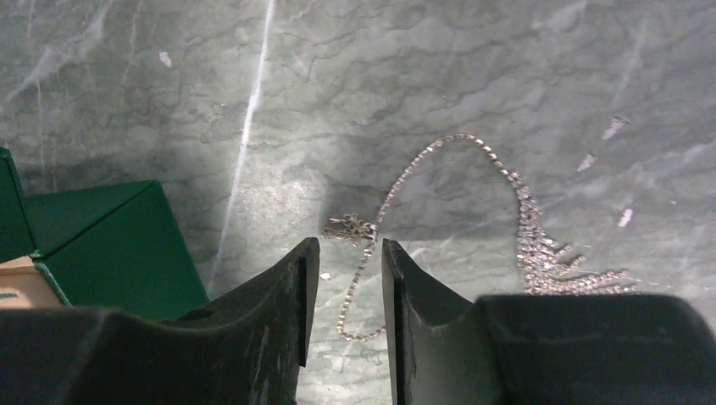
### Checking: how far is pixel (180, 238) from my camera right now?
~0.165 m

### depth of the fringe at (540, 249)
~0.156 m

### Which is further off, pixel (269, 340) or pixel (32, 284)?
pixel (32, 284)

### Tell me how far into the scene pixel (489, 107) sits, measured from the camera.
~0.132 m

